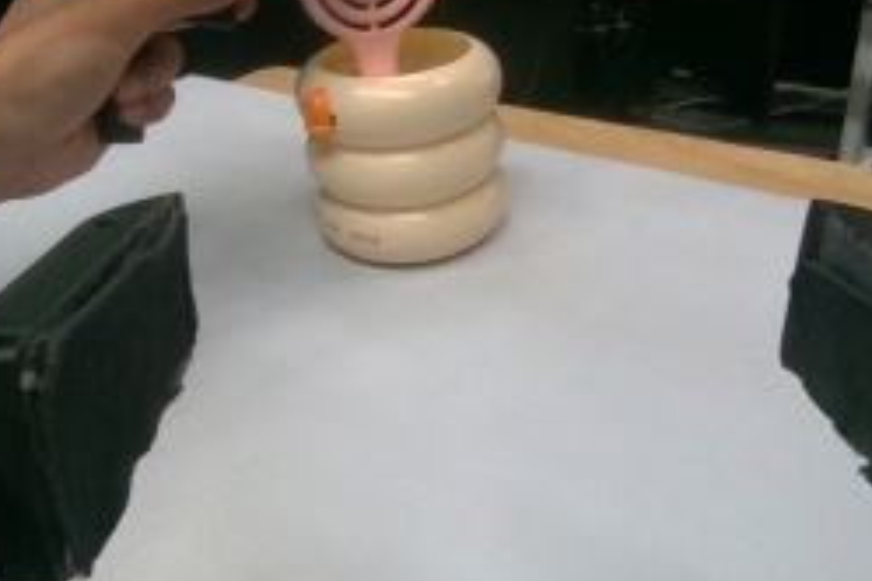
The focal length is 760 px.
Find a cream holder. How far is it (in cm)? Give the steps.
Pixel: (404, 131)
Edges: (310, 163), (500, 133)
Size in the image = √((500 − 310)² + (163 − 133)²) = 192 px
True size ≈ 9.5 cm
Distance = focal length × true size ÷ size in the image = 760 × 9.5 ÷ 192 = 37.6 cm
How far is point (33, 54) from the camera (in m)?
0.28
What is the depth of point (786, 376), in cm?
29.2
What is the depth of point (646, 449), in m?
0.27
